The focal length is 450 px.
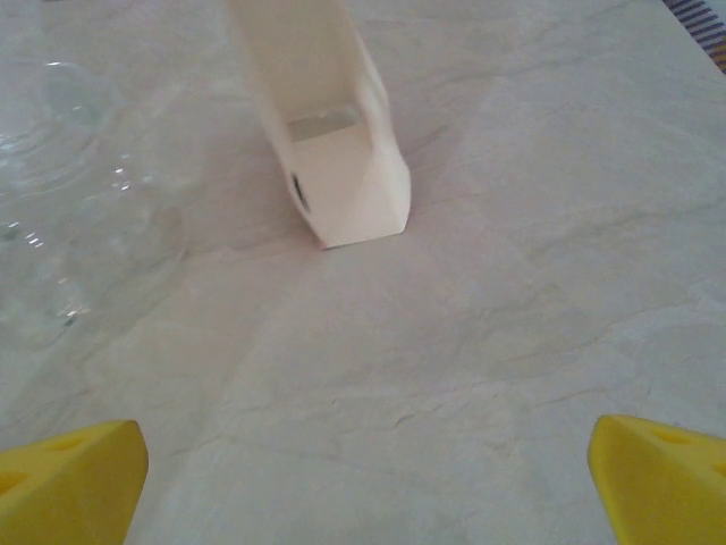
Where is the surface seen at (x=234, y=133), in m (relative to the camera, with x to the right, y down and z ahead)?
(-0.096, -0.110, 0.346)

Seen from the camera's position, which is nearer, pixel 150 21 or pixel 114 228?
pixel 114 228

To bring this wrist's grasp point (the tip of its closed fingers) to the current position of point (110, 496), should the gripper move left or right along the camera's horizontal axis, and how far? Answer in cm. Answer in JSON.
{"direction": "left", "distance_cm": 4.8}

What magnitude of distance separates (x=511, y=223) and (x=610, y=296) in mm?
75

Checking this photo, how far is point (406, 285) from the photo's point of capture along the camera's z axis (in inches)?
10.73

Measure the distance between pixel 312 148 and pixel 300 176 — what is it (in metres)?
0.028

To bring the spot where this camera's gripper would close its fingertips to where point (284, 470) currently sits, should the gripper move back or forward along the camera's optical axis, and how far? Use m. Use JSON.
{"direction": "forward", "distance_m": 0.128}

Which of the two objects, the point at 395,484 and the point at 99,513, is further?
the point at 395,484

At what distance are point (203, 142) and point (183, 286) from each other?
12.8cm

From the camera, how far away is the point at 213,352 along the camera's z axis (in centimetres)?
25.4

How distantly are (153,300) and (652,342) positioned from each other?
0.294 meters

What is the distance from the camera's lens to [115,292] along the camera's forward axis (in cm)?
27.7

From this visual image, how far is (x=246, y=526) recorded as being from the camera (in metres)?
0.209

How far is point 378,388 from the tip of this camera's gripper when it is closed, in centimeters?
15.0

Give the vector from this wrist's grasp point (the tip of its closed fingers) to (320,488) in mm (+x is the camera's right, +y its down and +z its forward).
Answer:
(-20, 70, 124)

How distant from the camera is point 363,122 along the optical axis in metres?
0.343

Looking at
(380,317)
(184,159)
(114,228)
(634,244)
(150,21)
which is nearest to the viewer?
(380,317)

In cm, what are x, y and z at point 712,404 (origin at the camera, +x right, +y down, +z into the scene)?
(18.5, 6.8, 23.0)

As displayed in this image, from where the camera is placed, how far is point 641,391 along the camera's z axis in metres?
0.235

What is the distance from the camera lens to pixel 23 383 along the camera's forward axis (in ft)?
0.814

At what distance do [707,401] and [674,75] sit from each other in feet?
0.911

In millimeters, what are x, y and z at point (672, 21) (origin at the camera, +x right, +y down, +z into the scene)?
(287, -231, 404)

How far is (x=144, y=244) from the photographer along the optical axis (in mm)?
295

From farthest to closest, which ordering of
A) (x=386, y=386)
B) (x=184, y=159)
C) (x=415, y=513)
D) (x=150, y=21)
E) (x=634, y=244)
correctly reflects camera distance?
(x=150, y=21)
(x=184, y=159)
(x=634, y=244)
(x=386, y=386)
(x=415, y=513)

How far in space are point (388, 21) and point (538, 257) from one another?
0.916 feet

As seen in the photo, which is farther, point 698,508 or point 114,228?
point 114,228

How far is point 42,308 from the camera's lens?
0.893ft
